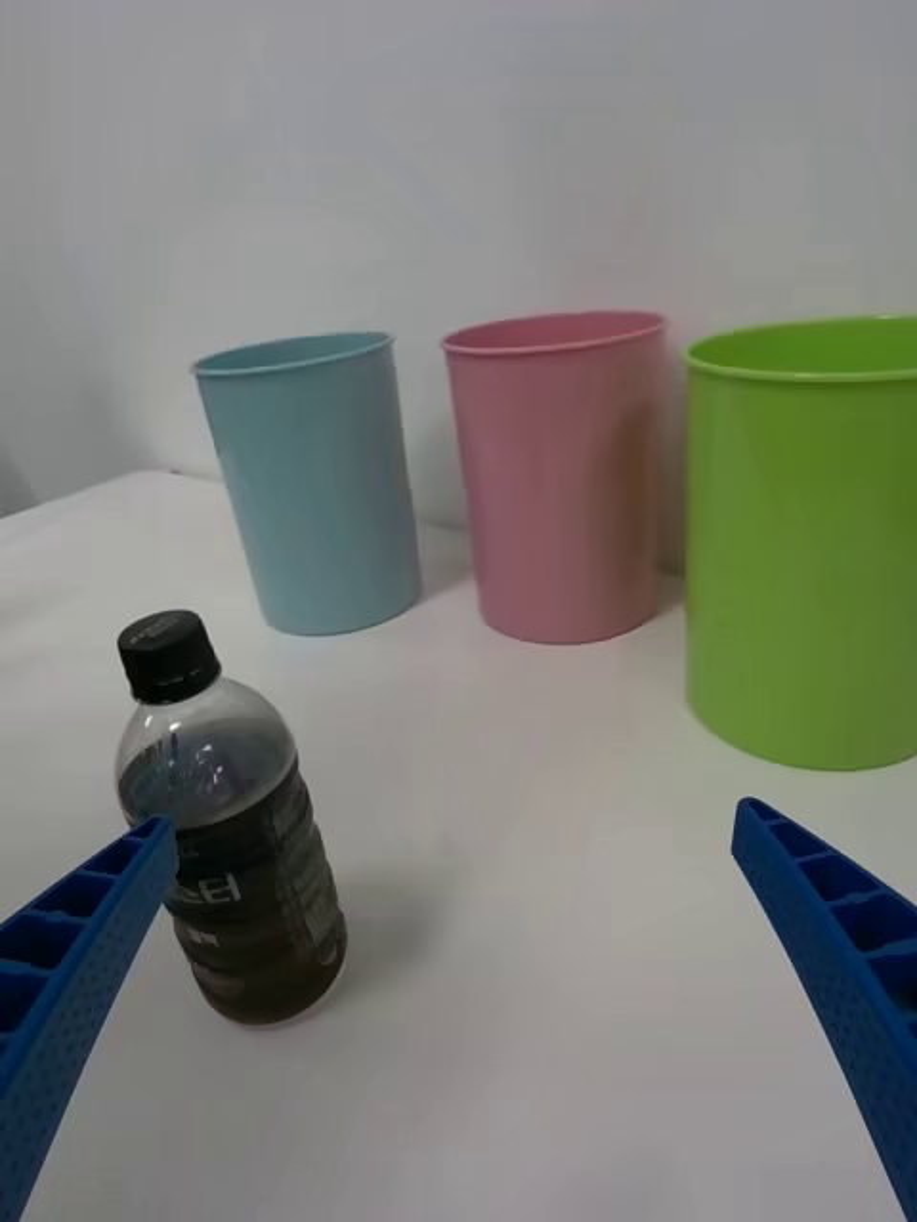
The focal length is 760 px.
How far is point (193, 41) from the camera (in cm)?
73.0
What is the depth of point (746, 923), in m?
0.339
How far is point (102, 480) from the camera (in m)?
1.284
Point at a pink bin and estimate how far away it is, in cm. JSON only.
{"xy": [558, 447], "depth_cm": 50.0}
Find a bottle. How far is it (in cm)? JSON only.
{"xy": [253, 902], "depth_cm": 28.7}
